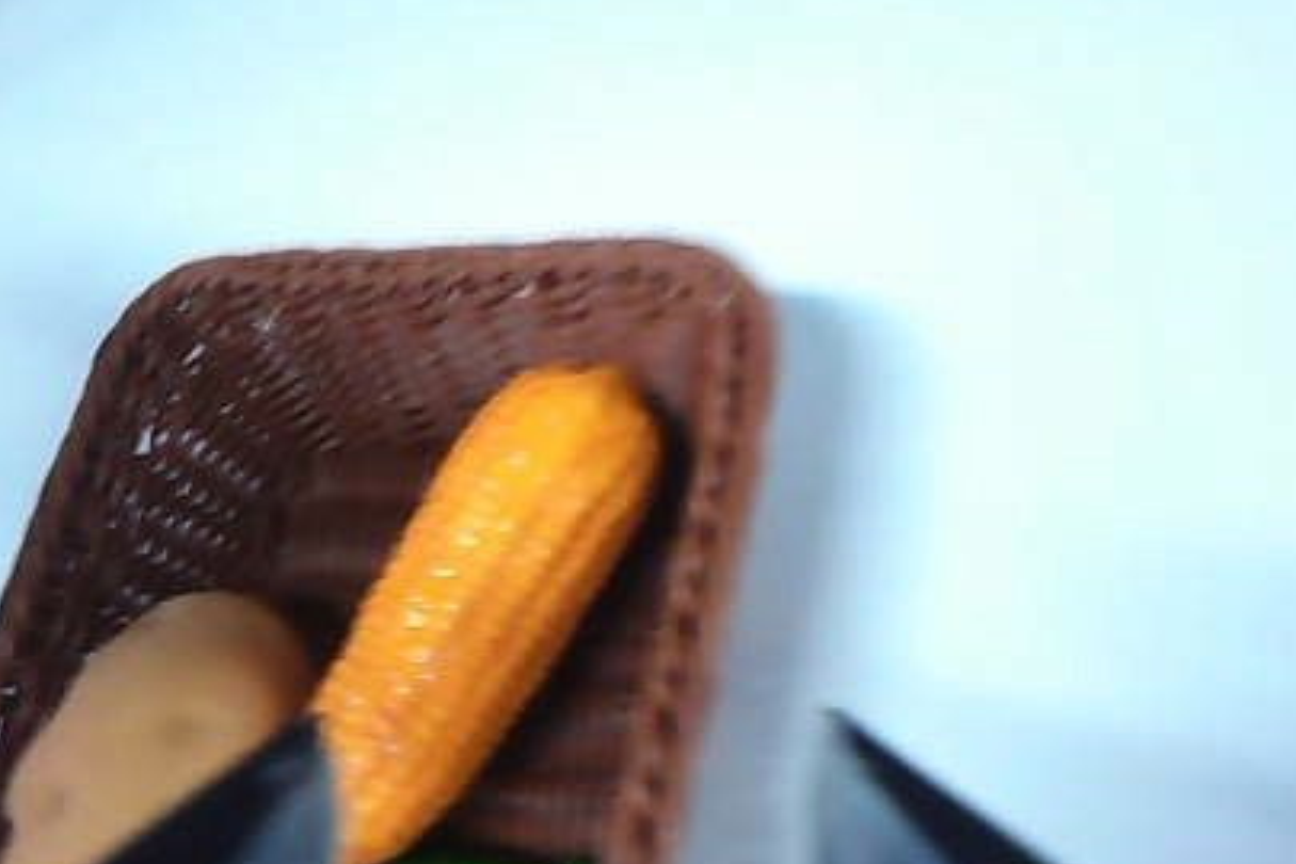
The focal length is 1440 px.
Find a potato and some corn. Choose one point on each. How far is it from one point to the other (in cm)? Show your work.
Potato: pixel (206, 676), depth ~ 31.9 cm
Corn: pixel (520, 532), depth ~ 31.3 cm
Offset in the image plane ~ 7.7 cm
Depth offset = 31.9 - 31.3 = 0.6 cm
Straight-line distance = sqrt(offset in the image plane**2 + depth offset**2) = sqrt(7.7**2 + 0.6**2) = 7.7 cm
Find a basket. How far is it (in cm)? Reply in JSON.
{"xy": [276, 398], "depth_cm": 39.6}
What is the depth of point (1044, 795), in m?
0.31
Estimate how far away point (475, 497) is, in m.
0.32
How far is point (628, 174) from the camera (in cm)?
42.5
